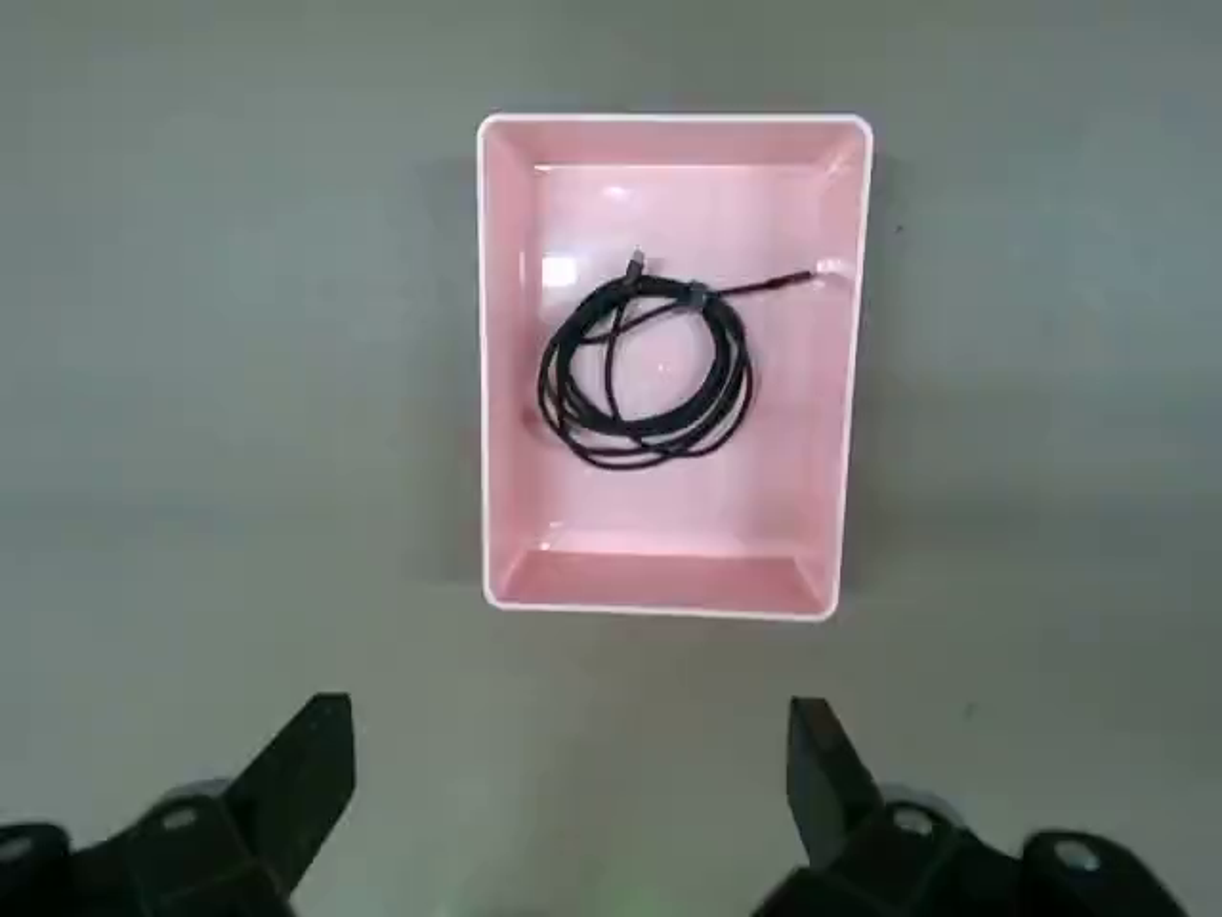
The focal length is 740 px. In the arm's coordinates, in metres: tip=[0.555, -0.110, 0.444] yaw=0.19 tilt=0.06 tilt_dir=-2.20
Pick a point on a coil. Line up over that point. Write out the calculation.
Coil: pixel (648, 362)
Going straight down, the gripper lands at: (637, 441)
Gap right in the picture ≈ 0.009 m
Gap up in the picture ≈ 0.061 m
Picture right, in the arm's axes = (cos(yaw), sin(yaw)) = (cos(0.19), sin(0.19)) = (0.982, 0.189)
Picture up, in the arm's axes = (-sin(yaw), cos(yaw)) = (-0.189, 0.982)
Move = gap right × picture right + gap up × picture up = 0.009 × (0.982, 0.189) + 0.061 × (-0.189, 0.982) = (-0.003, 0.062) m
Goal = tip + move = (0.555, -0.110) + (-0.003, 0.062) = (0.552, -0.048) m
Distance to move = √((-0.003)² + 0.062²) = 0.062 m
Lined up before moving (within 0.02 m)? 0.062 ≥ 0.02, so no
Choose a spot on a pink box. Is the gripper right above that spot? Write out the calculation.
Pink box: pixel (659, 577)
Going straight down, the gripper lands at: (637, 441)
Gap right in the picture ≈ 0.018 m
Gap up in the picture ≈ -0.100 m
Picture right, in the arm's axes = (cos(yaw), sin(yaw)) = (cos(0.19), sin(0.19)) = (0.982, 0.189)
Picture up, in the arm's axes = (-sin(yaw), cos(yaw)) = (-0.189, 0.982)
Move = gap right × picture right + gap up × picture up = 0.018 × (0.982, 0.189) + (-0.100) × (-0.189, 0.982) = (0.037, -0.095) m
Goal = tip + move = (0.555, -0.110) + (0.037, -0.095) = (0.592, -0.205) m
Distance to move = √(0.037² + (-0.095)²) = 0.102 m
Lined up (within 0.02 m)? 0.102 ≥ 0.02, so no
